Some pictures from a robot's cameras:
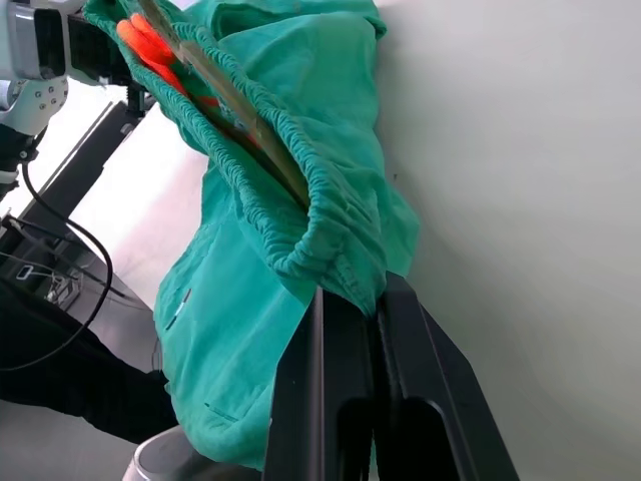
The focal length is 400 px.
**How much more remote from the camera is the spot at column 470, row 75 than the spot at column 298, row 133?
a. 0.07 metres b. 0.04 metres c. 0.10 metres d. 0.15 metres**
d.

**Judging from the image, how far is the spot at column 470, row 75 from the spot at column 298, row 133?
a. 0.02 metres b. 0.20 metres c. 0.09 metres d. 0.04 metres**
b.

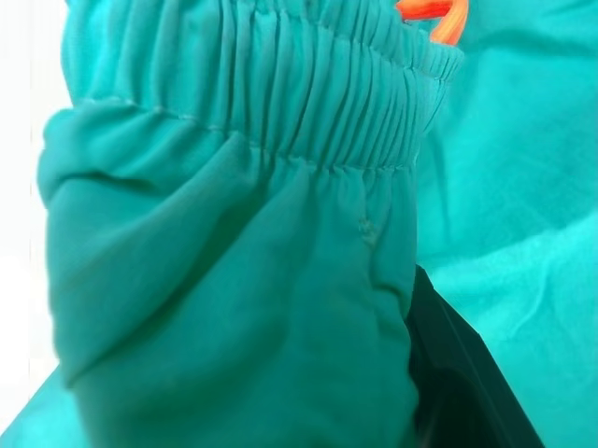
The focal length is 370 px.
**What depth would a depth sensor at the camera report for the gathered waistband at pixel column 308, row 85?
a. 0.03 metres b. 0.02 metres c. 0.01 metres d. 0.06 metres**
d.

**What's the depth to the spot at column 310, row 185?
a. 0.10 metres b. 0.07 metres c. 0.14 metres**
b.

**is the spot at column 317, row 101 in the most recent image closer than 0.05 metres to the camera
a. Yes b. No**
b.

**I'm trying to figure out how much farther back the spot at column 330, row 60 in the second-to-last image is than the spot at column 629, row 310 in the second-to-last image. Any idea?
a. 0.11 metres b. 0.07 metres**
b.

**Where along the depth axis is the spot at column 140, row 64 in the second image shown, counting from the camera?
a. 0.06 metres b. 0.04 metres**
a.

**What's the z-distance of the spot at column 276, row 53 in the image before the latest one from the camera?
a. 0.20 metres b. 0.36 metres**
a.

